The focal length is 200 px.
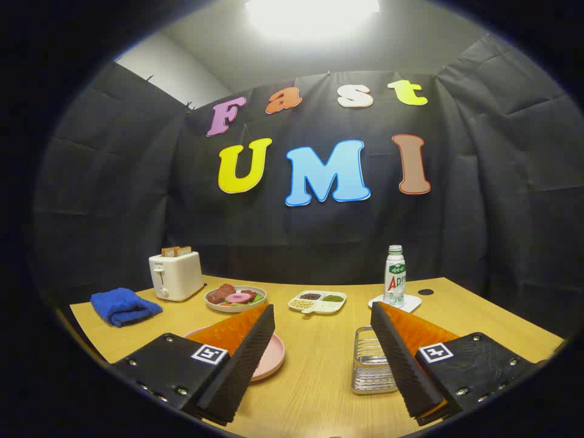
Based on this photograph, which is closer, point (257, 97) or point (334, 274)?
point (334, 274)

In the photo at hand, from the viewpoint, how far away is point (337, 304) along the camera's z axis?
49.7 centimetres

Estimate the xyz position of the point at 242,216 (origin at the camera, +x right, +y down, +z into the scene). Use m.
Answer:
(-0.226, -0.015, 0.886)

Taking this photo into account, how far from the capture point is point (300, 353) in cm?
29.6

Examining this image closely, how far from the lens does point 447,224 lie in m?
0.592

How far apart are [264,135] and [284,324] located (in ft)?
2.965

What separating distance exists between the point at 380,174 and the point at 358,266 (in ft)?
1.386

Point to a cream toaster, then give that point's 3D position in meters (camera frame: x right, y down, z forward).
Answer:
[176, 274], at (-0.380, 0.193, 0.538)

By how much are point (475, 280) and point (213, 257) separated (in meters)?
1.194

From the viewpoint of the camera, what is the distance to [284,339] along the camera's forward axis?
36.0 centimetres

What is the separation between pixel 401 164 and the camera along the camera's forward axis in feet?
2.200

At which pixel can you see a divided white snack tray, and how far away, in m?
[317,301], 0.533 m

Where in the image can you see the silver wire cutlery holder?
(371, 368)

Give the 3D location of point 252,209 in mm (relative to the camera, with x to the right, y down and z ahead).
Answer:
(-175, -48, 870)

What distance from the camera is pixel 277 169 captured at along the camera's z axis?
2.781 feet

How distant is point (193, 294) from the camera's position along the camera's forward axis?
2.079 feet

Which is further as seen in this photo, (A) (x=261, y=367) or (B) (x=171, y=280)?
(B) (x=171, y=280)

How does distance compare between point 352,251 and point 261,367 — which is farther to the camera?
point 352,251

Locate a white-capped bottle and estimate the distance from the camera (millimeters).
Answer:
(394, 276), 415 millimeters

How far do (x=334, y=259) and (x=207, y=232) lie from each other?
64.3 centimetres

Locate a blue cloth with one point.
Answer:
(124, 306)

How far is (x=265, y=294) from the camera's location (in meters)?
0.588

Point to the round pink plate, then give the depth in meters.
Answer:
(275, 356), 0.280 meters
